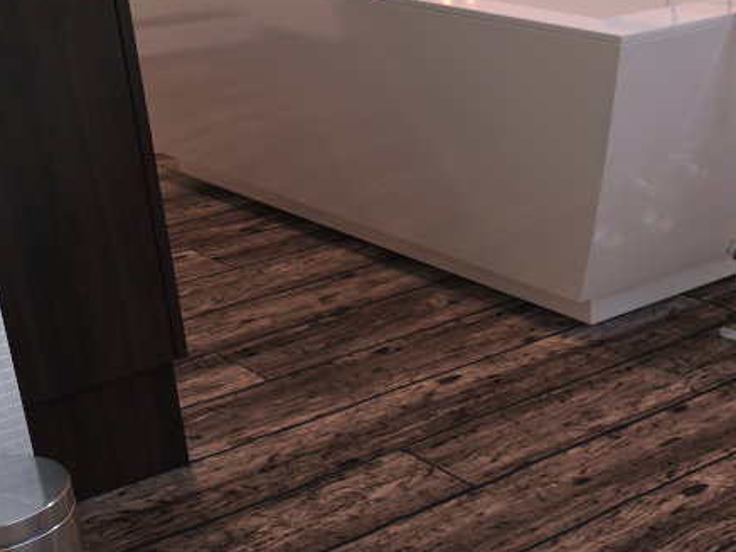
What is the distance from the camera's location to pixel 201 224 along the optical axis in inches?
156

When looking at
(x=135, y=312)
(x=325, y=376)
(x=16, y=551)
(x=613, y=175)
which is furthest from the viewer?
(x=325, y=376)

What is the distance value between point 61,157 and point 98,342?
31 centimetres

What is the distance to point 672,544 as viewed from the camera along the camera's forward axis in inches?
87.8

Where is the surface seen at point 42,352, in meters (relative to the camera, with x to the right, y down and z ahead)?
(-0.50, 0.12, 2.40)

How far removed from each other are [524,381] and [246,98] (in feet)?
4.15

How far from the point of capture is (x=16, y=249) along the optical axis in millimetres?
2327

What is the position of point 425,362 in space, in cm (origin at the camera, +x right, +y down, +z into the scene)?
(11, 17, 297)

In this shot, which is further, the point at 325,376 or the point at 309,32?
the point at 309,32

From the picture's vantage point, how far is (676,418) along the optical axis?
264 centimetres

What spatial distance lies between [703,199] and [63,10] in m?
1.35

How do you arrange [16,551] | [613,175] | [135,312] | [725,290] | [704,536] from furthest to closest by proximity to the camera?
1. [725,290]
2. [613,175]
3. [135,312]
4. [704,536]
5. [16,551]

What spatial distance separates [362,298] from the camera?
3348mm

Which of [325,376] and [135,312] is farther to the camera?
[325,376]

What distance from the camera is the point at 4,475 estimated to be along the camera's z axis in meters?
2.01

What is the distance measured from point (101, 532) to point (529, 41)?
118cm

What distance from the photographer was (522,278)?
122 inches

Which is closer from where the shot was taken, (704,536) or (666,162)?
(704,536)

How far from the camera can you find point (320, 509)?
2.44 m

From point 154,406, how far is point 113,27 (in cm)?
64

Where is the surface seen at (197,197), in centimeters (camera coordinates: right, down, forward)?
(-46, -21, 419)

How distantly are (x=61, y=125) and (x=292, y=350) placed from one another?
0.91 m

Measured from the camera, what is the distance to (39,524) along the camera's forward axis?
1.91 meters
